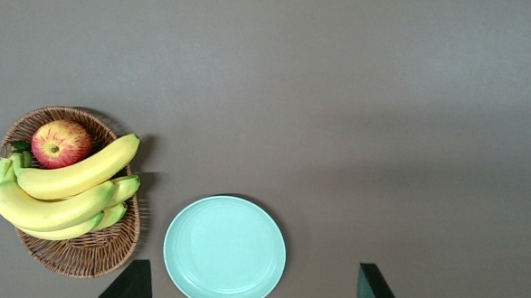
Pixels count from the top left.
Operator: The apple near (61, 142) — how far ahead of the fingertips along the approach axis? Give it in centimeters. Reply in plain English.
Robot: Only counting the approach direction, the apple near (61, 142) is forward of the fingertip plane by 33 centimeters.
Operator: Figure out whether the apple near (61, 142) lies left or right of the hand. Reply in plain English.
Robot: Relative to my fingers, the apple near (61, 142) is on my left.
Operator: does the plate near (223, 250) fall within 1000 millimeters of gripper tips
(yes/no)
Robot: Yes
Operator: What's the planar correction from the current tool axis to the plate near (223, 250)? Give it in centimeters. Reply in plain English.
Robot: The sideways and vertical offset from the gripper's axis to the plate near (223, 250) is 8 centimeters left and 14 centimeters down.
